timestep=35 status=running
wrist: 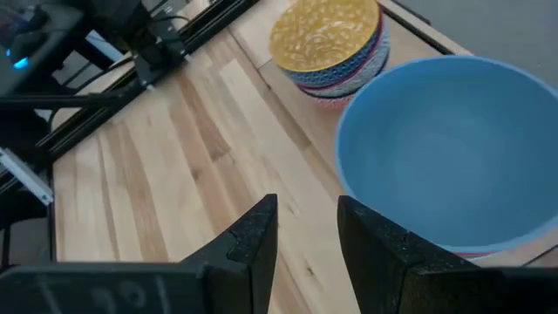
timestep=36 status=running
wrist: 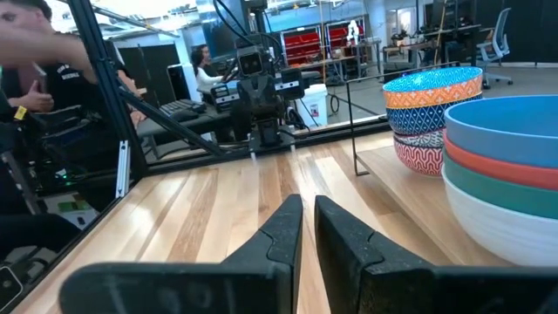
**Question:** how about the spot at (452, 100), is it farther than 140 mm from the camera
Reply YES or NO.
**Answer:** YES.

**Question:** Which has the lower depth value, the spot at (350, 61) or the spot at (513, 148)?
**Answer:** spot at (513, 148)

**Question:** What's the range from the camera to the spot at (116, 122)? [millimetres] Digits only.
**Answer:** 696

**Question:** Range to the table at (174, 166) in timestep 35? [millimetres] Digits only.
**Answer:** 515

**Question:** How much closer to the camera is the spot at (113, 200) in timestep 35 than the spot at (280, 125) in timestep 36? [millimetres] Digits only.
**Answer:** 262

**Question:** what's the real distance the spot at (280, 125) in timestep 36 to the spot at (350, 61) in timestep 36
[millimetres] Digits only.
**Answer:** 4664

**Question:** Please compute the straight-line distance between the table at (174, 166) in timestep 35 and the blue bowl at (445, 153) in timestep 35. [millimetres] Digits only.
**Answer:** 432

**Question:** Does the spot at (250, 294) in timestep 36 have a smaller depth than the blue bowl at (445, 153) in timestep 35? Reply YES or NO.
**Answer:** YES.

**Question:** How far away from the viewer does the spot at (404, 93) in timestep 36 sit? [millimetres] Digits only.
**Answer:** 357

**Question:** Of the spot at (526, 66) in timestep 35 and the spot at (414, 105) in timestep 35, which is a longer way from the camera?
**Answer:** spot at (526, 66) in timestep 35

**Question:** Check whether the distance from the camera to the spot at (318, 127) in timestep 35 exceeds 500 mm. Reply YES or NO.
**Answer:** NO.

